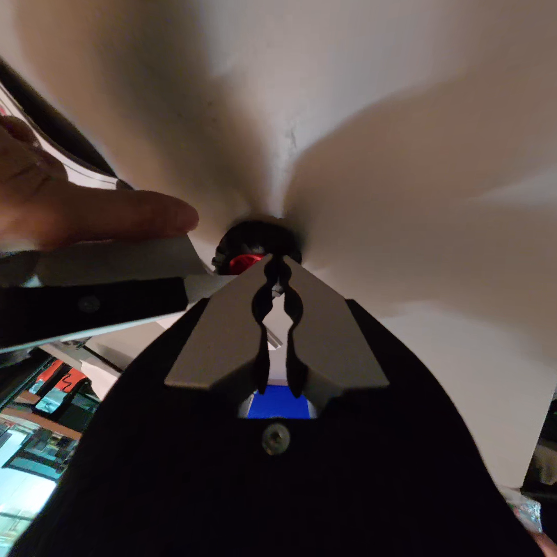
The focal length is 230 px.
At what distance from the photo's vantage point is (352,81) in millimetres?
97

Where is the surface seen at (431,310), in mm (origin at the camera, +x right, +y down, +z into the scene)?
(108, 23, 166)

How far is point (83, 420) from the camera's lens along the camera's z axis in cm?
140.5

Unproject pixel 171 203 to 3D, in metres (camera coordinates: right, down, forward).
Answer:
(-0.047, -0.033, 0.104)

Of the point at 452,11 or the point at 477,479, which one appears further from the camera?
the point at 452,11

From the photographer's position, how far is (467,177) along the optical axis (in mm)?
109

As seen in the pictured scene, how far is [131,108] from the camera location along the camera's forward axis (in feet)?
0.41

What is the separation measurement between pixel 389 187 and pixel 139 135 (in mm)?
141

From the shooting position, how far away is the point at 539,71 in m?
0.08

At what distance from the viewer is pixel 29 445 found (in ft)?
5.22

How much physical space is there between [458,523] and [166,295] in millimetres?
99

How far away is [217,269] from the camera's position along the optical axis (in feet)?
0.50

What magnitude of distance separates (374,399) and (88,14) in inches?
7.40

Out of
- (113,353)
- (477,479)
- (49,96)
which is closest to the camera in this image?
(477,479)

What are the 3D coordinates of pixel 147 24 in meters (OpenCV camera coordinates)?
(-0.056, -0.109, 0.101)

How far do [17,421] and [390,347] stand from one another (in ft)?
6.82

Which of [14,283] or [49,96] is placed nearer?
[14,283]

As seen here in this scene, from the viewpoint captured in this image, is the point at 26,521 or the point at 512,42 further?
the point at 26,521

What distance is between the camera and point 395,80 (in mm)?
93

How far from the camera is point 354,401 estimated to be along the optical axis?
0.06m

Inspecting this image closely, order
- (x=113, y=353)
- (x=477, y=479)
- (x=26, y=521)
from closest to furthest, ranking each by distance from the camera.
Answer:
(x=477, y=479), (x=113, y=353), (x=26, y=521)

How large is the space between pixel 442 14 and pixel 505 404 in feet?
0.95

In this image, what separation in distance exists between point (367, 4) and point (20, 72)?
17.7 cm
